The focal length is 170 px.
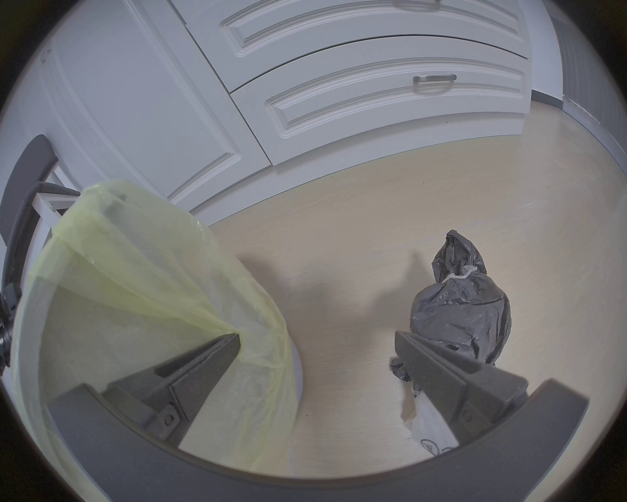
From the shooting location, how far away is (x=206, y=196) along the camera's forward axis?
0.41 metres

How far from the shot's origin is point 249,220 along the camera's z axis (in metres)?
0.42

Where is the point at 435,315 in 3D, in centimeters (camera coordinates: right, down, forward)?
(7.7, 4.1, 8.9)

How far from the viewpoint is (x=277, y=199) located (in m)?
0.43

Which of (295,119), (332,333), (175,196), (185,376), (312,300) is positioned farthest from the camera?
(175,196)

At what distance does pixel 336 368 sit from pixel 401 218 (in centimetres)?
24.2

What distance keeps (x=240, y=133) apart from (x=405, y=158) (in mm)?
375

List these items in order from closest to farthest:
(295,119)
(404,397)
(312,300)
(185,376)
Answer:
1. (185,376)
2. (404,397)
3. (312,300)
4. (295,119)

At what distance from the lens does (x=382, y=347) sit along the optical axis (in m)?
0.18

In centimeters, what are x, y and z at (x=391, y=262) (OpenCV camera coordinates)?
(11.2, 1.7, 22.8)

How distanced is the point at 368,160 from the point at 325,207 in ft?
0.57

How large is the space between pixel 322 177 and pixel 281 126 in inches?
6.28

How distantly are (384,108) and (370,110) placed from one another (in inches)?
1.19

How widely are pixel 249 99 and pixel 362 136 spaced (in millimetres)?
246

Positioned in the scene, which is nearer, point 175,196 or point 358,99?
point 358,99

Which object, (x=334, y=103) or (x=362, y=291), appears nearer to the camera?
(x=362, y=291)

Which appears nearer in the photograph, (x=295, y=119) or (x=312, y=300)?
(x=312, y=300)

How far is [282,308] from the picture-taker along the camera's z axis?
256mm

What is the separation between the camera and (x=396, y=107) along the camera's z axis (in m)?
0.26

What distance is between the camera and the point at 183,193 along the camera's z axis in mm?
391

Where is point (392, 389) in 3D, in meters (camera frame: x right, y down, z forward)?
(0.088, 0.152, 0.144)

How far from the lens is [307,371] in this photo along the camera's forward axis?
191 mm

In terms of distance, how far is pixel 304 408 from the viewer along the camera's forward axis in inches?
6.45
